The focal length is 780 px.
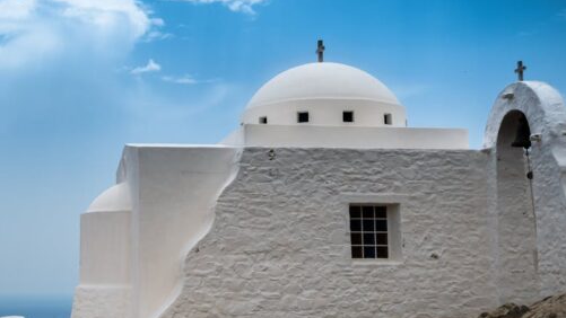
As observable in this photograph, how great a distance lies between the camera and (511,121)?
13.4 meters

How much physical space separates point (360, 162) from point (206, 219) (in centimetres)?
269

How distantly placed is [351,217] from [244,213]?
6.21 feet

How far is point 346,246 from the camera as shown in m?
12.6

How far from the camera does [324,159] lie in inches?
503

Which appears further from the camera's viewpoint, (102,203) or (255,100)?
(255,100)

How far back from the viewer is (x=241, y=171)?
40.5 ft

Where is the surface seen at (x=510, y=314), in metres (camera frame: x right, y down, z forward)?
(2.84, 1.96, 10.23)

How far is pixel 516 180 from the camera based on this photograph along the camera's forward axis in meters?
13.3

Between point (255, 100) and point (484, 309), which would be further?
point (255, 100)

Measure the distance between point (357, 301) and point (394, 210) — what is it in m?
1.68

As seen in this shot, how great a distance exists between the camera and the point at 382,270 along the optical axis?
12.7 meters

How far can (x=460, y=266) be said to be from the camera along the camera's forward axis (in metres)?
13.1

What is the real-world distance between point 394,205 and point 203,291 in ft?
11.6

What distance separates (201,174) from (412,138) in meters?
3.82

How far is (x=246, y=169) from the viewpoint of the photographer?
1239 centimetres

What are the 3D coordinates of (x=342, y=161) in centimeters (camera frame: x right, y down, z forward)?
(95, 5, 1286)

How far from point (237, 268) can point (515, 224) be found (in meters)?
4.60

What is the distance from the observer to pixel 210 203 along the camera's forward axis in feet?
41.0

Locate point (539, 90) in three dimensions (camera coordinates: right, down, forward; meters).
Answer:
(3.89, -1.04, 12.48)

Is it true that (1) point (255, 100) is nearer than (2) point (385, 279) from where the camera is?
No
